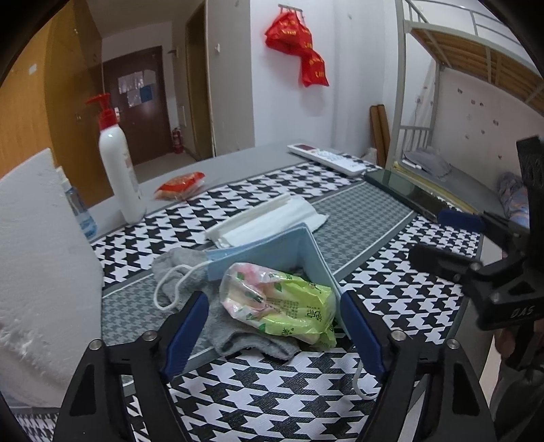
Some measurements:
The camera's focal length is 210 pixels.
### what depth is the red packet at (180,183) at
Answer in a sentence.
In camera coordinates, the red packet at (180,183) has a depth of 30.1 cm.

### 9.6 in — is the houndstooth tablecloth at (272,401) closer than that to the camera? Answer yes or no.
yes

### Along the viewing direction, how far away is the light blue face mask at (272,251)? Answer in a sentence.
The light blue face mask at (272,251) is at a depth of 15.8 cm.

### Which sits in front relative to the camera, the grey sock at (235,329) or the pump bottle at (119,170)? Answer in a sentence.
Of the grey sock at (235,329) and the pump bottle at (119,170), nearest the camera position is the grey sock.

